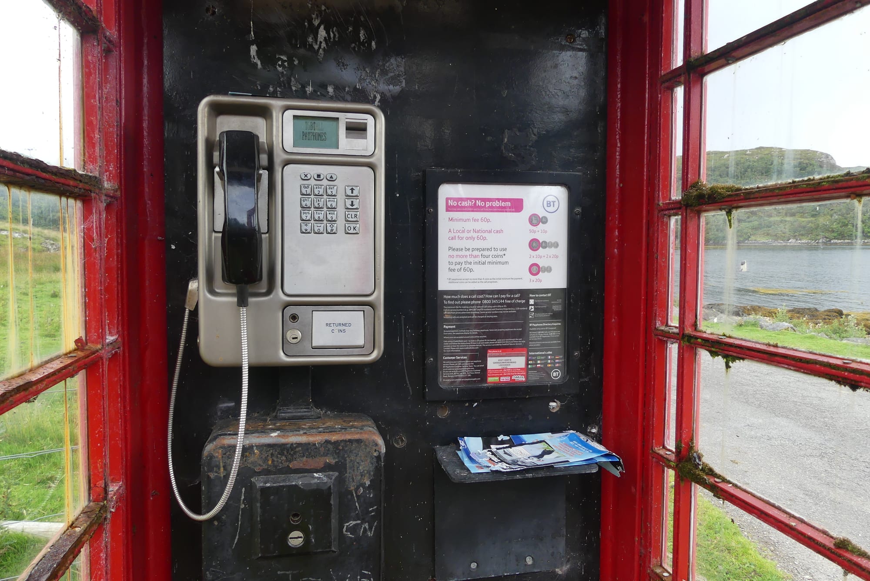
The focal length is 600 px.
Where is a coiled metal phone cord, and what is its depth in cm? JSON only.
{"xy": [241, 413], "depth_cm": 78.6}
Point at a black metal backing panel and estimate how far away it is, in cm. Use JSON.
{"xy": [576, 285], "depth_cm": 105.4}
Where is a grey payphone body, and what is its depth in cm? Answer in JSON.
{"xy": [296, 234], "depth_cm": 81.2}
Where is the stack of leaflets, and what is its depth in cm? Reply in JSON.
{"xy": [535, 452], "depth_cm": 98.1}
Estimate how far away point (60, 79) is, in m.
0.713
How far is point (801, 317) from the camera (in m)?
0.726
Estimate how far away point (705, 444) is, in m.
0.857
